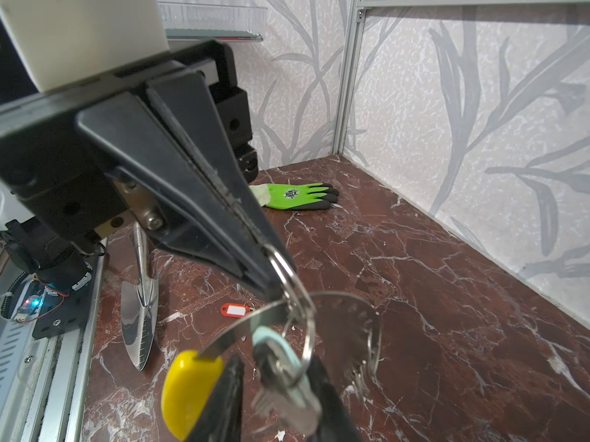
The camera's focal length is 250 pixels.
[request] From the camera, how far is point 423,240? Report lengths in mm. Tell me briefly.
[reply] 561 mm, roughly.
[request] how far away is point 359,418 from point 387,118
Report lengths in mm. Tell me briefly.
[reply] Around 660 mm, point to point.
[request] Of the two, point 207,45 and point 129,170, which one is farther back? Answer in a sentence.
[reply] That would be point 207,45.
[request] How far apart, point to point, are point 423,240 and point 129,170? Report lengths in mm. Answer in a sentence.
[reply] I get 586 mm.
[request] closer one? point 387,118 / point 359,418
Answer in a sentence.
[reply] It looks like point 359,418 is nearer.
[request] So which is further, point 75,215 or point 229,380? Answer in a sentence.
[reply] The more distant is point 75,215.
[request] Give me the direct distance from point 207,45 to point 229,380. Report lengths in mm. Tell me briefly.
[reply] Just about 130 mm.
